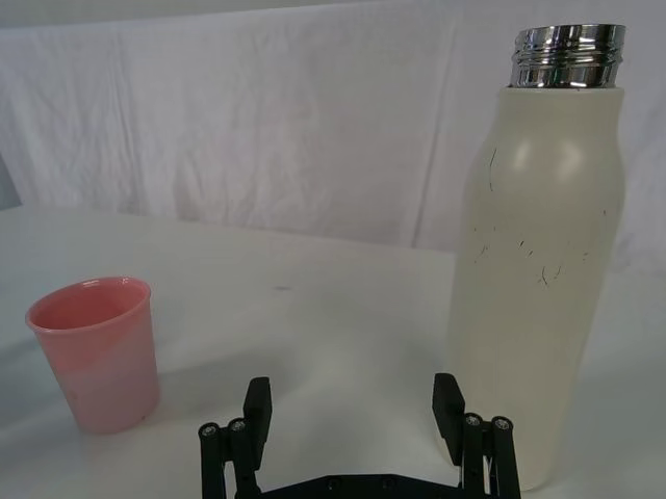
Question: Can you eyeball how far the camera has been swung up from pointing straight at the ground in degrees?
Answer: 68

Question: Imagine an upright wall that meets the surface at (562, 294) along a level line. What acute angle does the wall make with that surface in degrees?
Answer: 2

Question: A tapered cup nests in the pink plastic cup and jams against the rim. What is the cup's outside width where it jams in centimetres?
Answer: 6.1

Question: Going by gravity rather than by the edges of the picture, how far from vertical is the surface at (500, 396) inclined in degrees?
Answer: 0

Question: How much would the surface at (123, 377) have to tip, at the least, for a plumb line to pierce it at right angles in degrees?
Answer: 85

